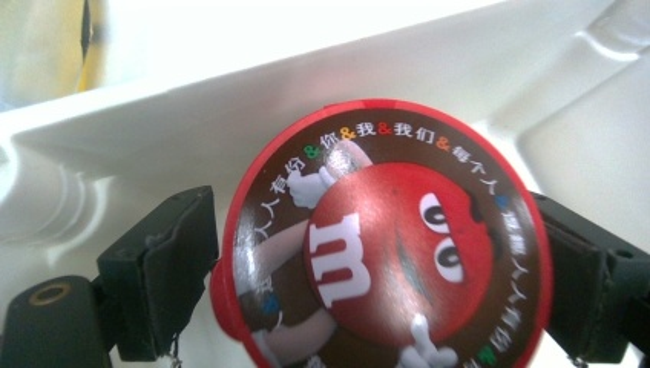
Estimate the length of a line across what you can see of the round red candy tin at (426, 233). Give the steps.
Real size ≈ 6.0 cm
Endpoints: (224, 233), (544, 233)
Apparent size = 544 - 224 = 320 px
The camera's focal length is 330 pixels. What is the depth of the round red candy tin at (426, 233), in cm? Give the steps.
Depth = focal length · real size / apparent size = 330 · 6.0 / 320 = 6.2 cm
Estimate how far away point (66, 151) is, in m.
0.066
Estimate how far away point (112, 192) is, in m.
0.082
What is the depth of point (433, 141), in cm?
6.9
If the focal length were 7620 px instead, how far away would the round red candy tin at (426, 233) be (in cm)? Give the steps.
Depth = focal length · real size / apparent size = 7620 · 6.0 / 320 = 142.9 cm
